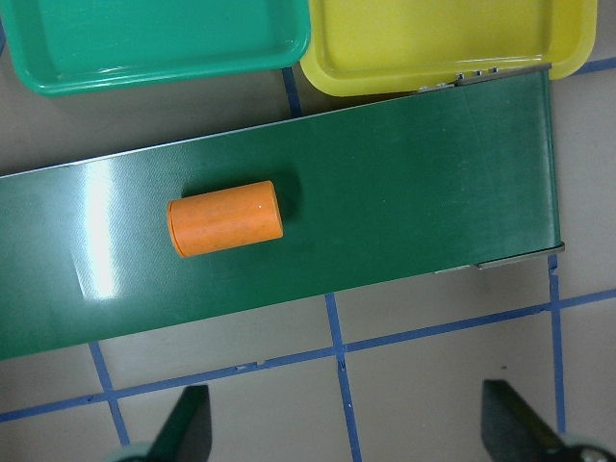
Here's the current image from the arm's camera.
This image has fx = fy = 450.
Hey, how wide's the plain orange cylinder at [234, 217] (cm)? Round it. 4 cm
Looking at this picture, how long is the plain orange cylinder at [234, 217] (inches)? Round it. 3 in
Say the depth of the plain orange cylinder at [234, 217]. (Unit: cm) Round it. 33 cm
